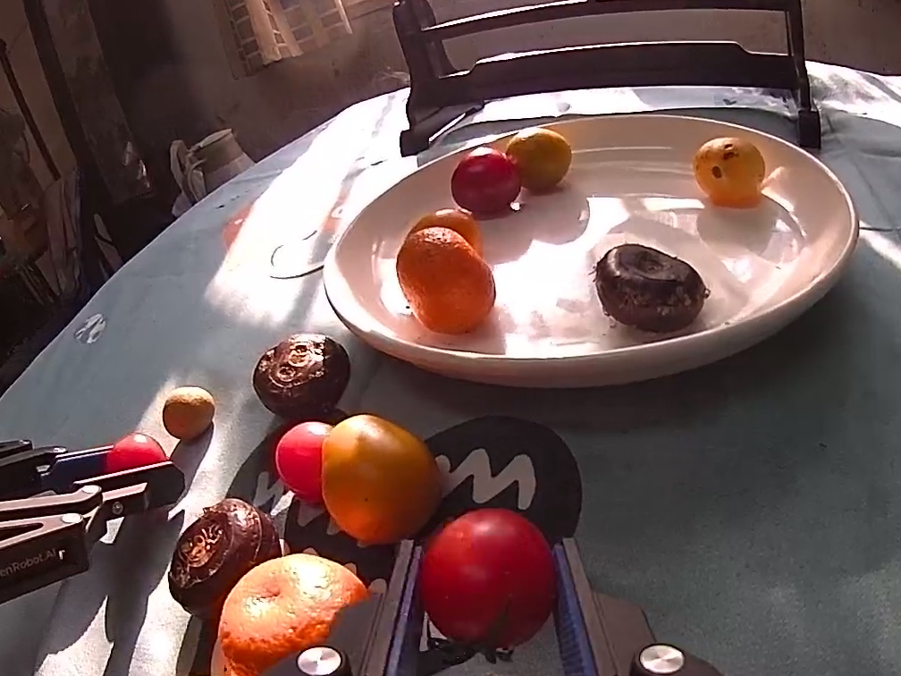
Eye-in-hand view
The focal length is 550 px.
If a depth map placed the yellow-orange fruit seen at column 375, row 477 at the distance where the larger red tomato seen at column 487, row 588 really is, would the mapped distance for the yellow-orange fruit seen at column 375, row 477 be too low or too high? Too low.
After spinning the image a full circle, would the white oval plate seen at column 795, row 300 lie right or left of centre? Right.
